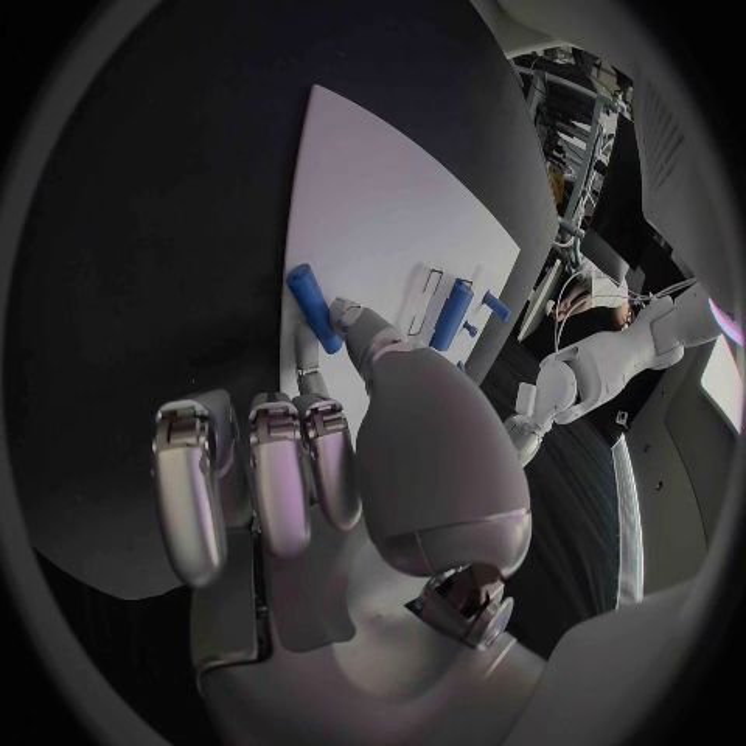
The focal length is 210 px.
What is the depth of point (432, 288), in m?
0.177
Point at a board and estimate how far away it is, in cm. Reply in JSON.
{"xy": [404, 204], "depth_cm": 12.4}
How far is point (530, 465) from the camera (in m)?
1.076
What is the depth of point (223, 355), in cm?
10.6
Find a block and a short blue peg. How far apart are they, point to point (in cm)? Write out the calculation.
Block: at (451, 316), depth ≈ 19.2 cm
Short blue peg: at (314, 305), depth ≈ 11.5 cm
Difference across the image ≈ 11.3 cm
Depth difference = 19.2 - 11.5 = 7.7 cm
Total distance = √(difference across the image² + depth difference²) = √(11.3² + 7.7²) = 13.7 cm
